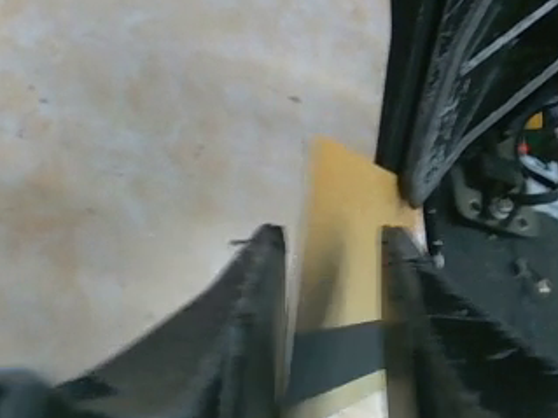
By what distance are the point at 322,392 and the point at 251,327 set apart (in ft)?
0.162

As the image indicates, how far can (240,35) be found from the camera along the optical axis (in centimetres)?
42.0

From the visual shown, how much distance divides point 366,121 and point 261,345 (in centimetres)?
34.5

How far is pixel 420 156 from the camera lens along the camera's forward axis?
0.186 m

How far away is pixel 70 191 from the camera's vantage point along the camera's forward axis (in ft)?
1.058

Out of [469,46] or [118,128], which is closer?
[469,46]

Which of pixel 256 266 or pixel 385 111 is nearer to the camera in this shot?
pixel 256 266

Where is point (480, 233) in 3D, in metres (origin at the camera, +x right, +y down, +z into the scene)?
(0.121, 0.014, 0.448)

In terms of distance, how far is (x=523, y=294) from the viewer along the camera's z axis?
0.442 metres

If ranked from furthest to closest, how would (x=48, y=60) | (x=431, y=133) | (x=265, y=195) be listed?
(x=265, y=195) → (x=48, y=60) → (x=431, y=133)

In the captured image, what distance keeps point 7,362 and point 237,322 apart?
0.207 m

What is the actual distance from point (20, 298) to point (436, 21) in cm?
19.0

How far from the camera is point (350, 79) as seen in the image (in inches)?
17.95

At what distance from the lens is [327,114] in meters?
0.429

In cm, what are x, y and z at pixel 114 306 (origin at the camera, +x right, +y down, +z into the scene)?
(-6.5, 3.8, 31.0)

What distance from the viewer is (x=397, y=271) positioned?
12.1cm

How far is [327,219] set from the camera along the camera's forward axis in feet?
0.522

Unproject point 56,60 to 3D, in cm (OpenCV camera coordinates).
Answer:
(-10.1, -6.8, 34.6)

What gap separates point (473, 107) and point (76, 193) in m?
0.183

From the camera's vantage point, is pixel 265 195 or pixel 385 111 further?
pixel 265 195

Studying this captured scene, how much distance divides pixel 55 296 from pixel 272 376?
0.187 m

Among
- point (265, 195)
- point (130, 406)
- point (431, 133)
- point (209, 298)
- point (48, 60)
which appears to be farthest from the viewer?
point (265, 195)

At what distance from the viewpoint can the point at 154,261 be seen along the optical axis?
0.329 meters
